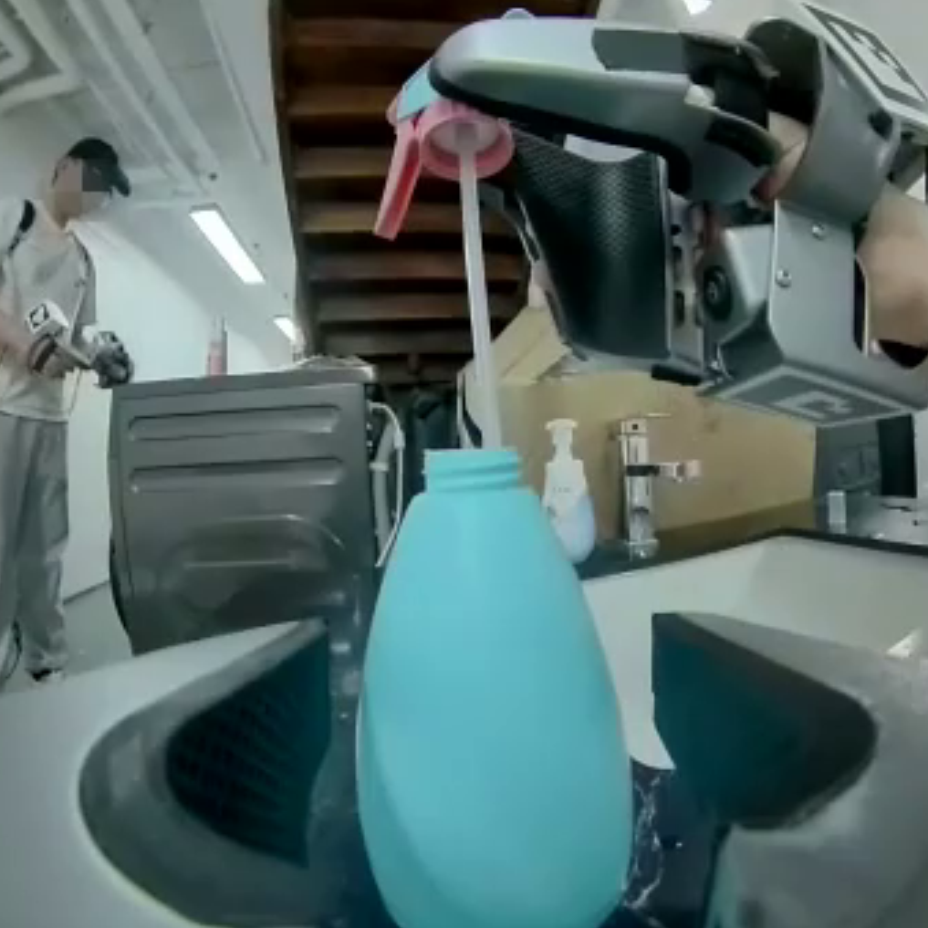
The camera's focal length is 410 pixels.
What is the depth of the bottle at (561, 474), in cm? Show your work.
Actual size ≈ 17.0 cm
Edge pixels: (551, 423), (579, 563)
Apparent size = √((579 − 551)² + (563 − 423)²) = 143 px
Distance from the camera = focal length × actual size ÷ apparent size = 410 × 17.0 ÷ 143 = 48.7 cm
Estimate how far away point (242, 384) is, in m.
0.675
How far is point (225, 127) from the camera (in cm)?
174.7
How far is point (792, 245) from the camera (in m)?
0.096
